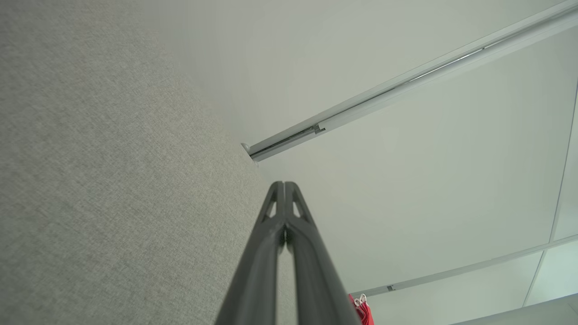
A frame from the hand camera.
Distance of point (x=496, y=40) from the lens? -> 559mm
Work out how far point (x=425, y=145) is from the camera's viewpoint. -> 749mm
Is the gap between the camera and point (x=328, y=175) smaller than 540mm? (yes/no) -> no
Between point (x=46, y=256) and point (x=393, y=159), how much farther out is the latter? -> 665mm
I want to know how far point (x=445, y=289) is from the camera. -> 1145mm
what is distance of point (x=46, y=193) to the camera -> 127mm
